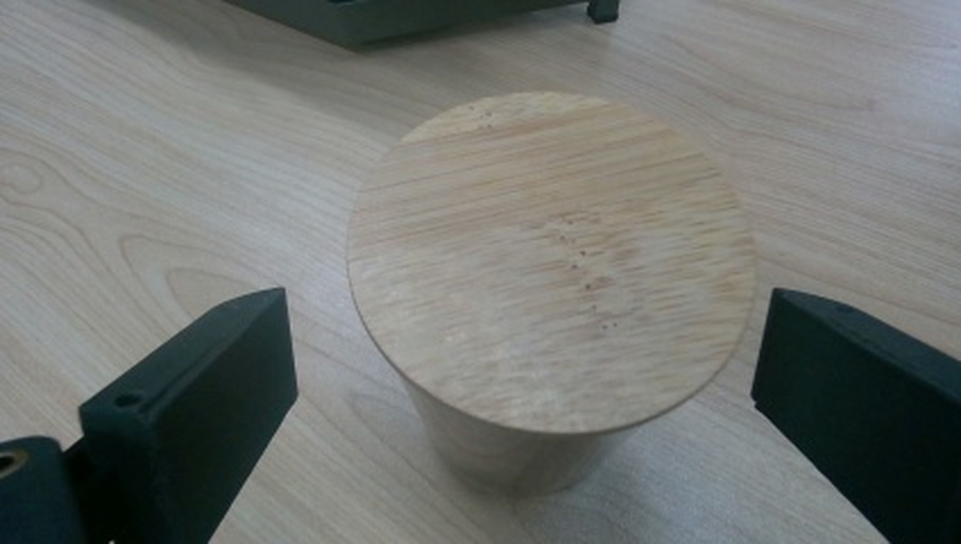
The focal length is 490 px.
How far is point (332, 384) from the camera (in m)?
0.157
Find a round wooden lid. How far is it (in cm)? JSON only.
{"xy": [551, 257], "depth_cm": 7.8}
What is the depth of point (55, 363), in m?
0.163
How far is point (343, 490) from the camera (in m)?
0.139
